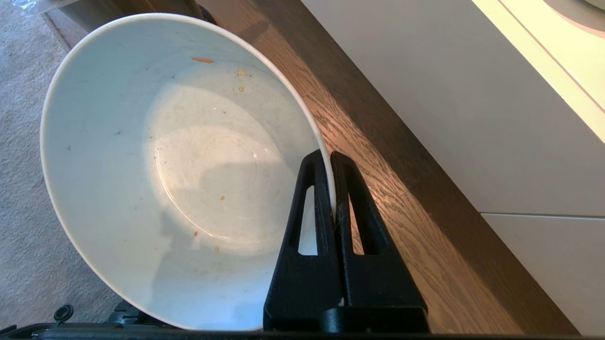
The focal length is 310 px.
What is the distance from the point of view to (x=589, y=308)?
17.85 inches

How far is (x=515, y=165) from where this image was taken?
0.38 metres

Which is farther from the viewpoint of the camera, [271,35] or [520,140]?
[271,35]

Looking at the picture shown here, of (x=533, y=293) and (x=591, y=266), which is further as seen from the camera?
(x=533, y=293)

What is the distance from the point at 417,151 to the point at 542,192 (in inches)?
12.56

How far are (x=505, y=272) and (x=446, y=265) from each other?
12.9 cm

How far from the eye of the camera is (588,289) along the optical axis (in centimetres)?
42.3

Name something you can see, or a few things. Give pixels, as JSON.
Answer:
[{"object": "dish", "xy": [155, 161]}]

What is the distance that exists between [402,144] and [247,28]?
0.46m

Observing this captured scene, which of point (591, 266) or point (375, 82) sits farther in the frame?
point (375, 82)

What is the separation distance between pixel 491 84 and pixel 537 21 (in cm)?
6.8

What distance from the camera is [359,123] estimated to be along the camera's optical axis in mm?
690

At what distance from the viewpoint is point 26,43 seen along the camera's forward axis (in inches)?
28.72

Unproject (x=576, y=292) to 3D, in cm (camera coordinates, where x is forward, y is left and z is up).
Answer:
(45.1, -40.9, -18.1)

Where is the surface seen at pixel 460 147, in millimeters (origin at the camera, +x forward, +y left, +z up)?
(466, -241, 37)

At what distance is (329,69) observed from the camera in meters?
0.71

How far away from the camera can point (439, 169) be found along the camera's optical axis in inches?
26.57

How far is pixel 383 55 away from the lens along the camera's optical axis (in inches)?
19.08
